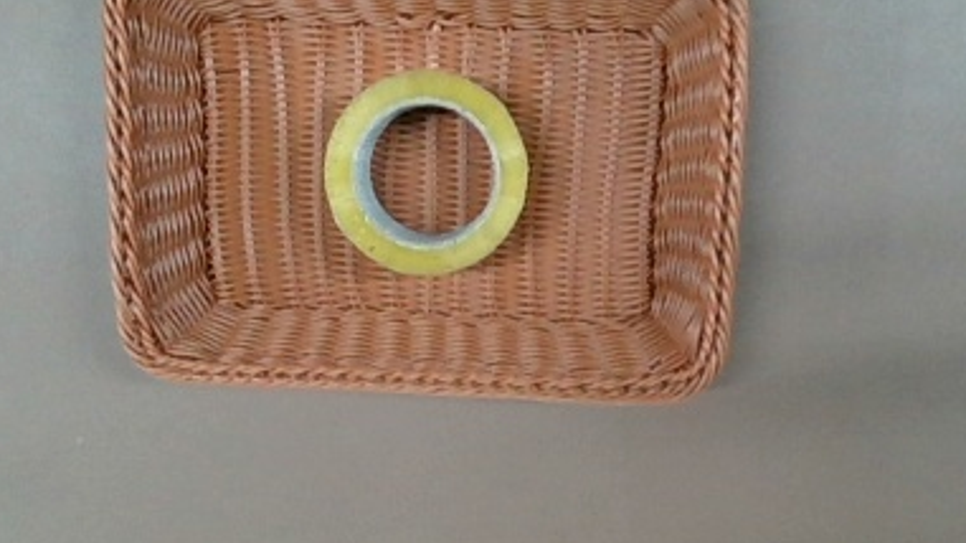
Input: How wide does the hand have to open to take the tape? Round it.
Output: 11 cm
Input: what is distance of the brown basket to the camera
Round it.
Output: 58 cm
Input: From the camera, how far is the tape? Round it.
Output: 56 cm
